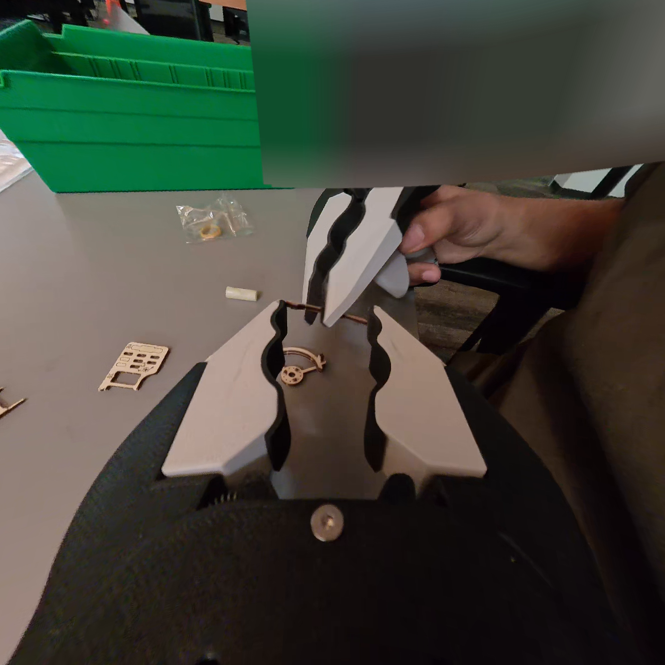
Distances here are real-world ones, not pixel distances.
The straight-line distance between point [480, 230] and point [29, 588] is 33.1 centimeters.
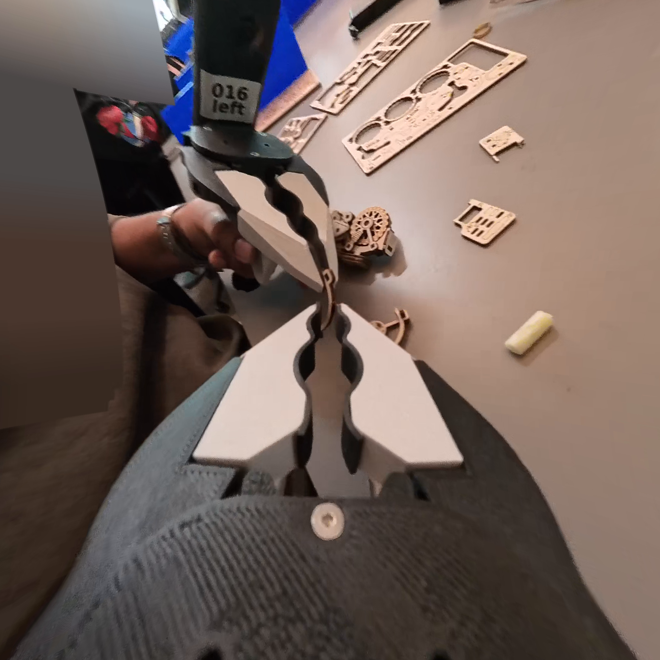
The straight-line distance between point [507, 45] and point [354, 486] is 41.8 centimeters.
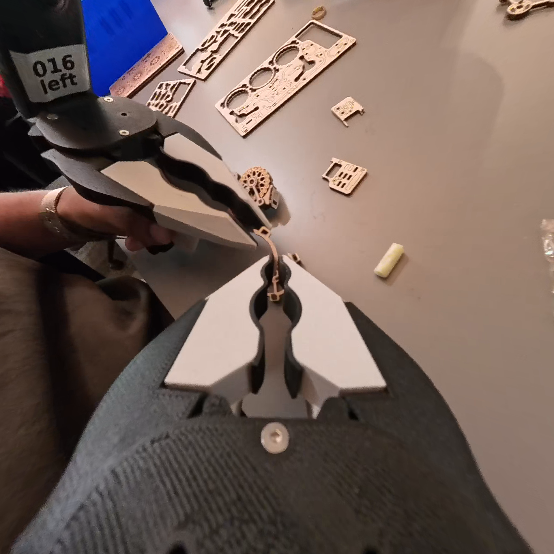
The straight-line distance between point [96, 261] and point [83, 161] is 183.6 centimeters.
